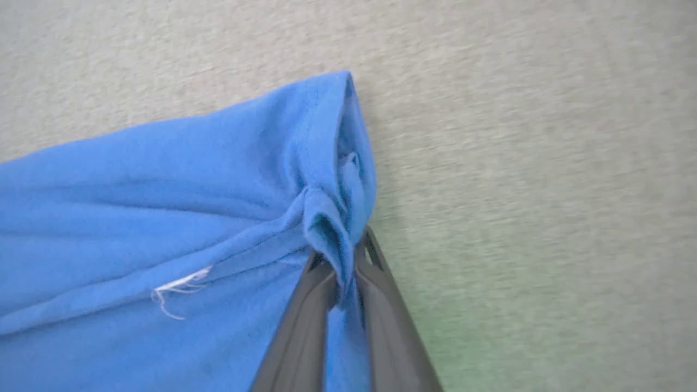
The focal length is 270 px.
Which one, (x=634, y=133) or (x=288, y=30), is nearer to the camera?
(x=634, y=133)

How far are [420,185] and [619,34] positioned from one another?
4.23 inches

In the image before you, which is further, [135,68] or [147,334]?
[135,68]

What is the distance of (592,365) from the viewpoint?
0.091 m

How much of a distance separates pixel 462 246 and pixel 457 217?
1.1cm

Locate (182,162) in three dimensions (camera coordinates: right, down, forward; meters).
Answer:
(-0.068, -0.013, 0.110)

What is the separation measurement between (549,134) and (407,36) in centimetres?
7.2

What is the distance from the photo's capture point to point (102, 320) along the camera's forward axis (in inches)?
4.49

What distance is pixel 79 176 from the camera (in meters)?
0.117

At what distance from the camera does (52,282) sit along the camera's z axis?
117 mm

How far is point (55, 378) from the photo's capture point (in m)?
0.114

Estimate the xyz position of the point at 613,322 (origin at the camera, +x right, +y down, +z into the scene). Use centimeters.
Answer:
(9.6, 4.6, 9.2)

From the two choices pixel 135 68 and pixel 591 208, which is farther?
pixel 135 68

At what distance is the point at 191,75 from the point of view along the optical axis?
0.132 meters

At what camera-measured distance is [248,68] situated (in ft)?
0.416

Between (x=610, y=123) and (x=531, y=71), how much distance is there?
1.42 inches

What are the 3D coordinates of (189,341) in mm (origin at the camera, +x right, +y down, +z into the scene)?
(-65, 61, 110)

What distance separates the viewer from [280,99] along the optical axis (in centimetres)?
11.0

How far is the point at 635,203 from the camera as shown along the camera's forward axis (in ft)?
0.312

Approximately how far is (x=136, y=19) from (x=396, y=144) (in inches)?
6.61

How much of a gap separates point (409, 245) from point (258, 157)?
0.230 ft
